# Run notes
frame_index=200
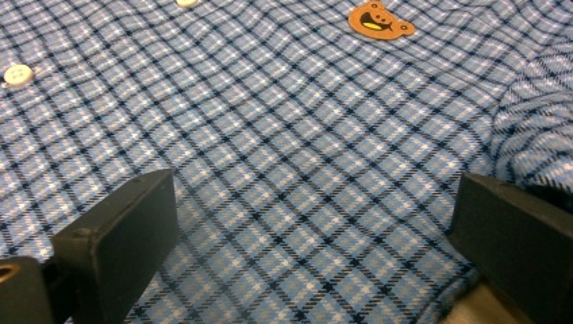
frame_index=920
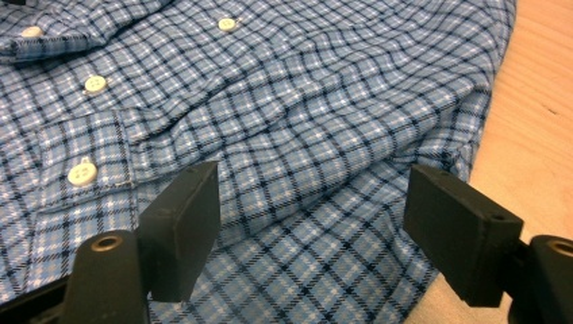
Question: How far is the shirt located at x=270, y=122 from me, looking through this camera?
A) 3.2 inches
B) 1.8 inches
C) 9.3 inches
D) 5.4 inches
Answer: D

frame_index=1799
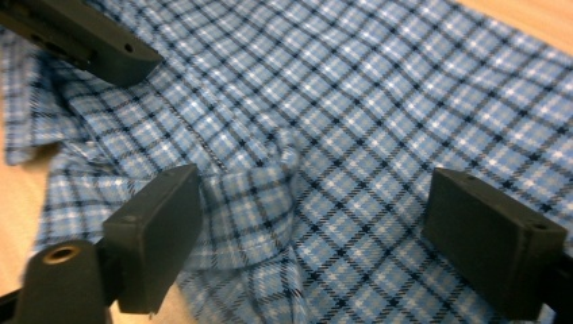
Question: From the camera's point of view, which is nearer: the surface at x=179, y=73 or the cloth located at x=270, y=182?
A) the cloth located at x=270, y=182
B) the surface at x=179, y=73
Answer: A

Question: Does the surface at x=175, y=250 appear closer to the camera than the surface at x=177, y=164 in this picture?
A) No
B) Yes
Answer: B

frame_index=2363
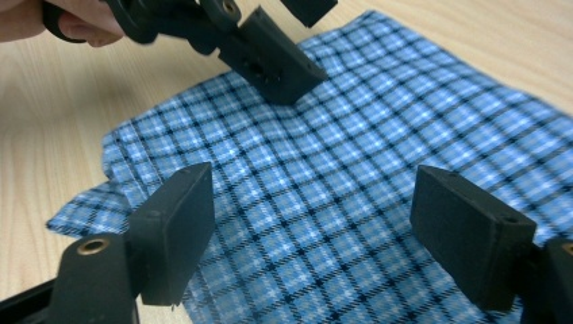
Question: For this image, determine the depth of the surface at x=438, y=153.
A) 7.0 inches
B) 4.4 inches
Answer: B

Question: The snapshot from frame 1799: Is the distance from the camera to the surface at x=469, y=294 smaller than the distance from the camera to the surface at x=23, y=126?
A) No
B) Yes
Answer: B

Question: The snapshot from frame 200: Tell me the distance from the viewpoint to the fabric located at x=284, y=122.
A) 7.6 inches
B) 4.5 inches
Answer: B

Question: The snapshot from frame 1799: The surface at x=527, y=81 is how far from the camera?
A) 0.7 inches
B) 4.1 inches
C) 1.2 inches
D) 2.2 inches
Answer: B

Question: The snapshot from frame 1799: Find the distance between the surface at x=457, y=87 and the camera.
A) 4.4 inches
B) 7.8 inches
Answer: A

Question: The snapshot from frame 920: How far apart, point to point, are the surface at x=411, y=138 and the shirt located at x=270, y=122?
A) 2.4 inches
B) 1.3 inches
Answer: A

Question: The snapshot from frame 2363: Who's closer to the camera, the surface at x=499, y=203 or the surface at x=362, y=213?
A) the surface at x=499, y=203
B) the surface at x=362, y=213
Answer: A

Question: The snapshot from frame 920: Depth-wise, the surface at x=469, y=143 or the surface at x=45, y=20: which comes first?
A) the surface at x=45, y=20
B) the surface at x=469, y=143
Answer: B

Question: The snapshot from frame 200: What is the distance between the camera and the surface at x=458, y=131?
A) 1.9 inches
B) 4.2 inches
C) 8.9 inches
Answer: B

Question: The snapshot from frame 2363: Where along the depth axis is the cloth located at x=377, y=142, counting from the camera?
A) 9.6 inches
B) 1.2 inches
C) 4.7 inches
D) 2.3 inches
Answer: C

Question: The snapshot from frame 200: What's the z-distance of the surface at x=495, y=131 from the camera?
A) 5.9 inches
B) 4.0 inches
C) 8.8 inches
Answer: B

